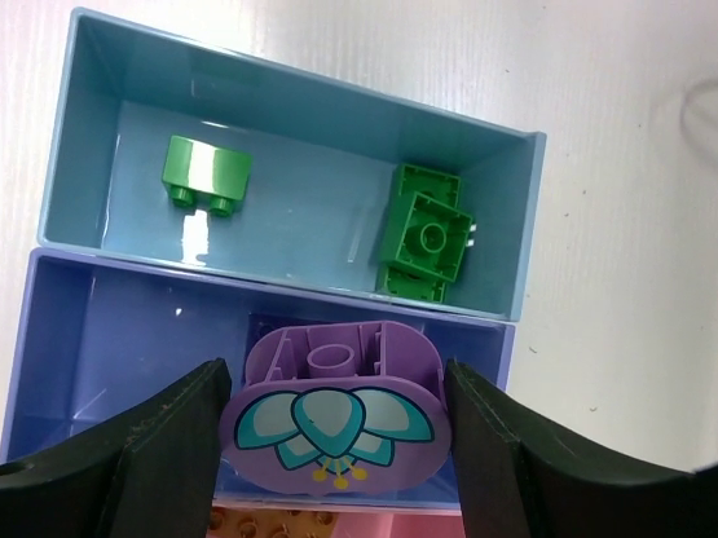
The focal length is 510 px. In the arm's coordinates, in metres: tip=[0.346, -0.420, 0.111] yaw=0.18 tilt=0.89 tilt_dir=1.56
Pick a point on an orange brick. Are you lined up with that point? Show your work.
Orange brick: pixel (271, 530)
Spot straight below the gripper: (336, 373)
Error right in the picture ≈ -0.016 m
Error up in the picture ≈ -0.084 m
Picture right, in the arm's axes = (cos(yaw), sin(yaw)) = (cos(0.18), sin(0.18)) = (0.984, 0.179)
Picture up, in the arm's axes = (-sin(yaw), cos(yaw)) = (-0.179, 0.984)
Move = error right × picture right + error up × picture up = -0.016 × (0.984, 0.179) + (-0.084) × (-0.179, 0.984) = (-0.001, -0.086) m
New position = tip + move = (0.346, -0.420) + (-0.001, -0.086) = (0.345, -0.506) m
Distance to move = √((-0.001)² + (-0.086)²) = 0.086 m
Lined up (within 0.02 m)? 0.086 ≥ 0.02, so no
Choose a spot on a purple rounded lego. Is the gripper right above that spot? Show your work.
Purple rounded lego: pixel (335, 433)
Spot straight below the gripper: (336, 373)
Error right in the picture ≈ -0.003 m
Error up in the picture ≈ -0.014 m
Picture right, in the arm's axes = (cos(yaw), sin(yaw)) = (cos(0.18), sin(0.18)) = (0.984, 0.179)
Picture up, in the arm's axes = (-sin(yaw), cos(yaw)) = (-0.179, 0.984)
Move = error right × picture right + error up × picture up = -0.003 × (0.984, 0.179) + (-0.014) × (-0.179, 0.984) = (0.000, -0.014) m
New position = tip + move = (0.346, -0.420) + (0.000, -0.014) = (0.346, -0.434) m
Distance to move = √(0.000² + (-0.014)²) = 0.014 m
Lined up (within 0.02 m)? 0.014 < 0.02, so yes
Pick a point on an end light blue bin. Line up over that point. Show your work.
End light blue bin: pixel (304, 129)
Spot straight below the gripper: (336, 373)
Error right in the picture ≈ 0.000 m
Error up in the picture ≈ 0.097 m
Picture right, in the arm's axes = (cos(yaw), sin(yaw)) = (cos(0.18), sin(0.18)) = (0.984, 0.179)
Picture up, in the arm's axes = (-sin(yaw), cos(yaw)) = (-0.179, 0.984)
Move = error right × picture right + error up × picture up = 0.000 × (0.984, 0.179) + 0.097 × (-0.179, 0.984) = (-0.017, 0.095) m
New position = tip + move = (0.346, -0.420) + (-0.017, 0.095) = (0.329, -0.325) m
Distance to move = √((-0.017)² + 0.095²) = 0.097 m
Already lined up (within 0.02 m)? 0.097 ≥ 0.02, so no
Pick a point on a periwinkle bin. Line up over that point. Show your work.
Periwinkle bin: pixel (97, 351)
Spot straight below the gripper: (336, 373)
Error right in the picture ≈ -0.089 m
Error up in the picture ≈ 0.002 m
Picture right, in the arm's axes = (cos(yaw), sin(yaw)) = (cos(0.18), sin(0.18)) = (0.984, 0.179)
Picture up, in the arm's axes = (-sin(yaw), cos(yaw)) = (-0.179, 0.984)
Move = error right × picture right + error up × picture up = -0.089 × (0.984, 0.179) + 0.002 × (-0.179, 0.984) = (-0.088, -0.014) m
New position = tip + move = (0.346, -0.420) + (-0.088, -0.014) = (0.258, -0.434) m
Distance to move = √((-0.088)² + (-0.014)²) = 0.089 m
Already lined up (within 0.02 m)? 0.089 ≥ 0.02, so no
